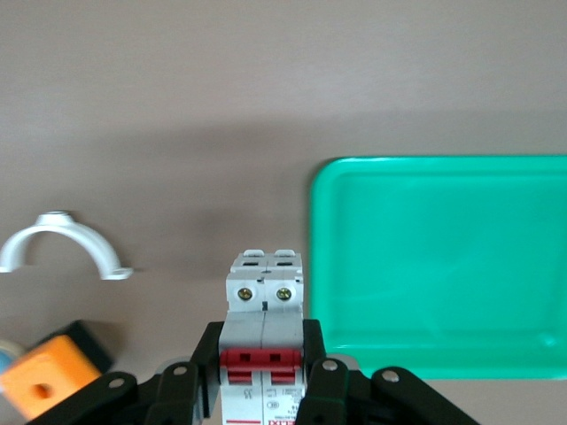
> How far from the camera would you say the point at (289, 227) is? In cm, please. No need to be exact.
38 cm
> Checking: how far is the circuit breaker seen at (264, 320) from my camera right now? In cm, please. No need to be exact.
15 cm
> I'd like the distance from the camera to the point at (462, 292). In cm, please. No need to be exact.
40 cm
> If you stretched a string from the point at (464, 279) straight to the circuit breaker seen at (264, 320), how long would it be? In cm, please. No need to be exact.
33 cm
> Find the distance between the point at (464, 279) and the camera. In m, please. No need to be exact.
0.40 m
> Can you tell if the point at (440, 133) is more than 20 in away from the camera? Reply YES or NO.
NO
